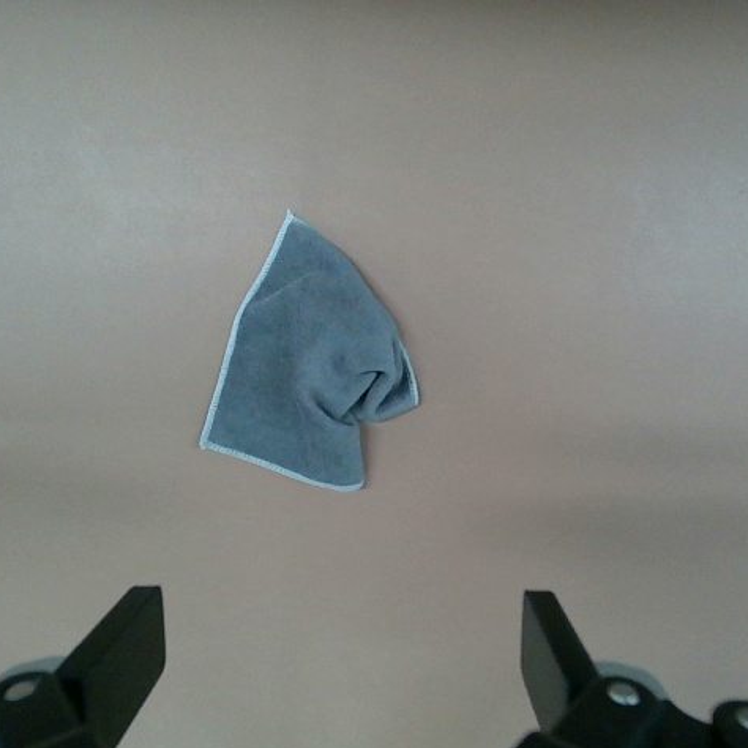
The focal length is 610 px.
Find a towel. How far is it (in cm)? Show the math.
Location: (316, 366)
Opposite edges: (289, 475), (356, 271)
Size in the image = sqrt((356 - 289)^2 + (475 - 271)^2) = 215 px
Physical size: about 19.9 cm
Depth = focal length * physical size / size in the image = 610 * 19.9 / 215 = 56.5 cm
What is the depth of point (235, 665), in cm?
60.7
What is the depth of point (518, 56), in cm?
51.4
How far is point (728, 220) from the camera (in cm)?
52.9
